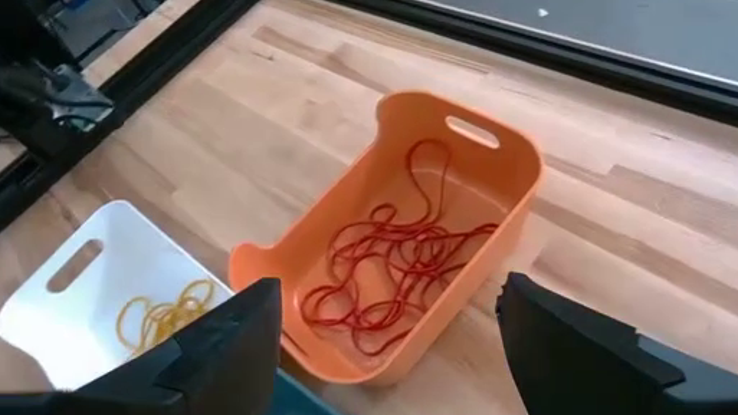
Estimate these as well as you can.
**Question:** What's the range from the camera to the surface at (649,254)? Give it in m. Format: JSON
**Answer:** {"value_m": 0.333}

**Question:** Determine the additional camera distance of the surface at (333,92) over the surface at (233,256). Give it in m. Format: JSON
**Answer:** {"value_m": 0.187}

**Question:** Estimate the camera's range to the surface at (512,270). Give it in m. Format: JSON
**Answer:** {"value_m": 0.352}

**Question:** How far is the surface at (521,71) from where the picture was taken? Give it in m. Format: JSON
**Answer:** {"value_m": 0.457}

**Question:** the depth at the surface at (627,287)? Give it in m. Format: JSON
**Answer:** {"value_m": 0.324}

